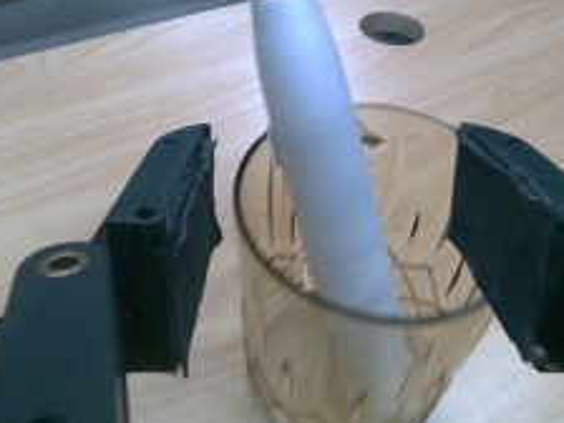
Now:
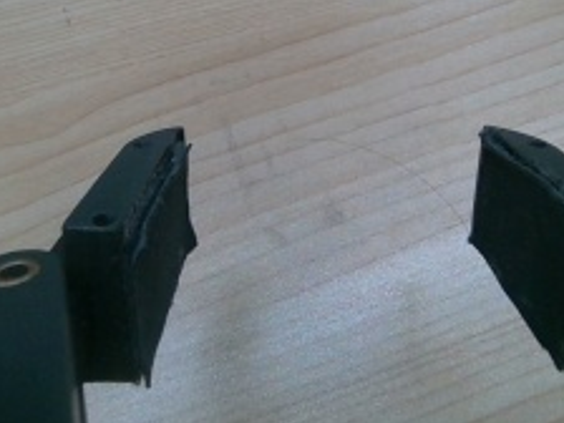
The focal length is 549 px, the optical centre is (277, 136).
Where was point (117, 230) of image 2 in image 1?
on the gripper
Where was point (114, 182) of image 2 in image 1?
on the gripper
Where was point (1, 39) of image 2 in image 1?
out of view
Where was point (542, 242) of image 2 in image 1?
on the gripper
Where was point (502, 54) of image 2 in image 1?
out of view
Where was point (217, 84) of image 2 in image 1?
out of view
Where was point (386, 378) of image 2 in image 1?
out of view
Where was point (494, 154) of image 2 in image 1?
on the gripper
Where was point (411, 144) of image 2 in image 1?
out of view
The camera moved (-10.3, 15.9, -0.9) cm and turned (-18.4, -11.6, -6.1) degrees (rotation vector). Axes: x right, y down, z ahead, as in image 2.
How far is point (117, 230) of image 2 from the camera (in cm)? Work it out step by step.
In image 1: it moves with the camera, so can't triangulate
Depth by eye ≈ 7.0 cm
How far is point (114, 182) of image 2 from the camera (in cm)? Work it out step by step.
In image 1: it moves with the camera, so can't triangulate
Depth by eye ≈ 8.2 cm
